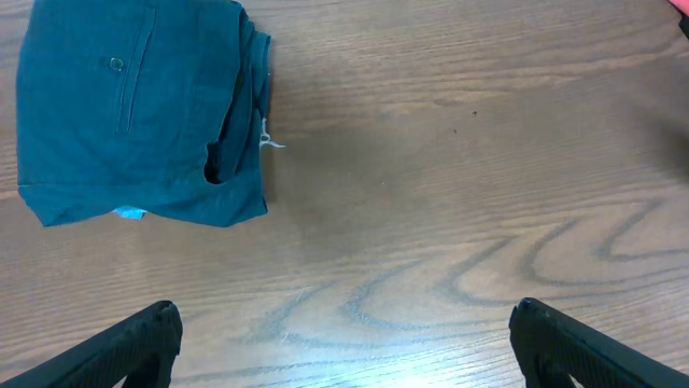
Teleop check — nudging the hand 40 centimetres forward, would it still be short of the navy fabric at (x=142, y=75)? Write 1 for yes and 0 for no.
0
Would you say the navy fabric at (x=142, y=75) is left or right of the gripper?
left
